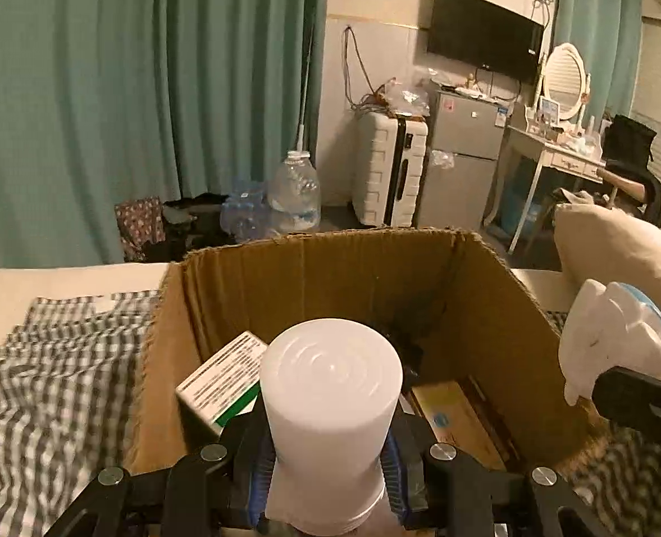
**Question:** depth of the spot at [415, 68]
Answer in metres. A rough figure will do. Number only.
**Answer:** 1.6

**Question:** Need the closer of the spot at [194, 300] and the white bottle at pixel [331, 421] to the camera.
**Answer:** white bottle at pixel [331, 421]

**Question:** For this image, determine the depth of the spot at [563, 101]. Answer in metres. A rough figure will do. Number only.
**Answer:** 1.6

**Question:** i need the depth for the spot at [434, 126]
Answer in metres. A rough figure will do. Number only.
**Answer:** 1.5

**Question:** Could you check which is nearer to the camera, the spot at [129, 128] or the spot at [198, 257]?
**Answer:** spot at [198, 257]

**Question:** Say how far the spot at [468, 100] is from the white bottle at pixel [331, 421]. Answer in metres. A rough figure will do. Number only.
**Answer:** 1.7

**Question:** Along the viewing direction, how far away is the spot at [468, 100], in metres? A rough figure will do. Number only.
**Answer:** 1.4

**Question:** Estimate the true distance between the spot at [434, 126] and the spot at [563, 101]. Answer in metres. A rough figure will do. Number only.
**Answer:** 1.1

